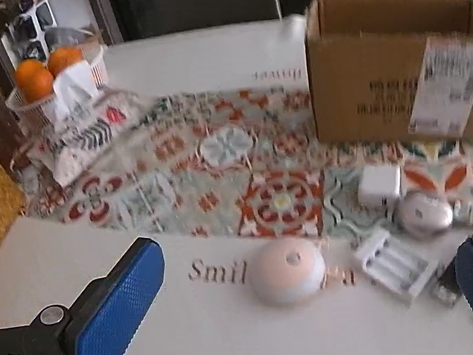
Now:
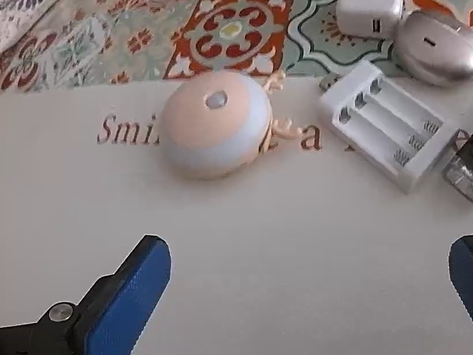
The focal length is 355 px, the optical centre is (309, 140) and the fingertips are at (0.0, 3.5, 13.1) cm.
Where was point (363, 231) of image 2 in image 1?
[385, 329]
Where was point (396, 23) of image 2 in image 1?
[396, 200]
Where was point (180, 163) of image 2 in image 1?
[269, 298]
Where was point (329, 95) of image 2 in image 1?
[359, 252]
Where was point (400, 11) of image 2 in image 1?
[399, 193]
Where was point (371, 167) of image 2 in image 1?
[386, 293]
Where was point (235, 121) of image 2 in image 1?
[306, 271]
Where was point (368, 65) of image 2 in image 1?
[380, 230]
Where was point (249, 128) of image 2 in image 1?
[314, 275]
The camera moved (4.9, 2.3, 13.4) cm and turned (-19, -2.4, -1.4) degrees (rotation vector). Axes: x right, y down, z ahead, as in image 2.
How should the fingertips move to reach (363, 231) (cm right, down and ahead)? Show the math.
Same point in image 1: (385, 329)
Lens distortion: too large to triangulate
Estimated depth ≈ 18.1 cm
Right of the camera ≈ 2.8 cm
Down from the camera ≈ 4.8 cm
From the fingertips = (right, down, depth) - fingertips = (2.8, 4.8, 18.1) - (0.0, 3.5, 13.1) = (2.8, 1.3, 5.0) cm
Between the fingers? no
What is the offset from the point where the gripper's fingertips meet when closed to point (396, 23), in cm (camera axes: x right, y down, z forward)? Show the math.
Same point in image 1: (396, 200)
Lens distortion: too large to triangulate
Estimated depth ≈ 22.6 cm
Right of the camera ≈ 5.8 cm
Down from the camera ≈ -7.9 cm
From the fingertips = (right, down, depth) - fingertips = (5.8, -7.9, 22.6) - (0.0, 3.5, 13.1) = (5.8, -11.4, 9.5) cm
Between the fingers? no
